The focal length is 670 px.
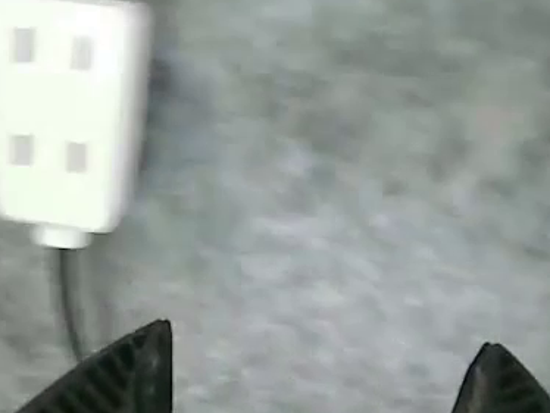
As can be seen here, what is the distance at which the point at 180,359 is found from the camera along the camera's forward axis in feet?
0.639

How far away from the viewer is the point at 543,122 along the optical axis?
0.558 feet

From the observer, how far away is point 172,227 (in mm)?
177

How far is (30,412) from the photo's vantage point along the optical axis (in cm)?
9.7

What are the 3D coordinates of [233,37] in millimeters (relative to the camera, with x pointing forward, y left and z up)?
(158, 10, 39)

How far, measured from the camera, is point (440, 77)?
164 millimetres

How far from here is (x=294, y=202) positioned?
176 millimetres

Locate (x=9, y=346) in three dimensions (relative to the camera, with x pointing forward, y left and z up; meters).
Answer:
(0.190, 0.078, -0.041)

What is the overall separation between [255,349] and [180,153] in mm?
64

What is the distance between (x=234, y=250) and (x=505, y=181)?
2.80 inches

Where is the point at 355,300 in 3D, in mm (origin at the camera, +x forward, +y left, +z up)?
(189, -22, -26)

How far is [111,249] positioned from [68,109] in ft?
0.142

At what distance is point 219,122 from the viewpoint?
16.6 centimetres

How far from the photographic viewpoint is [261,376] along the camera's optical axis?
0.652ft

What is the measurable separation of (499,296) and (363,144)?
0.195 feet

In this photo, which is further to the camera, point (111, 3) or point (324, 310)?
point (324, 310)

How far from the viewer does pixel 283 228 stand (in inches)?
7.04

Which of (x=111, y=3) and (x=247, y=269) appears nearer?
(x=111, y=3)

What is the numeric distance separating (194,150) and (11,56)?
0.160 ft

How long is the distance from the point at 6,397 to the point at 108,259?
60 millimetres
